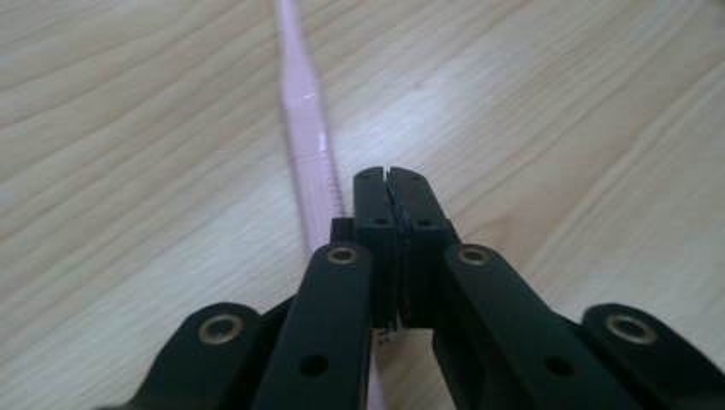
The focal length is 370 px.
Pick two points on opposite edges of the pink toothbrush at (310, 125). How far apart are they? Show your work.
Physical size ≈ 1.3 cm
Edges: (287, 129), (324, 123)
Size in the image = sqrt((324 - 287)^2 + (129 - 123)^2) = 37 px
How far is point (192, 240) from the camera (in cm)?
10.9
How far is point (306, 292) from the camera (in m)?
0.06
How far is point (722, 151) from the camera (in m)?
0.14
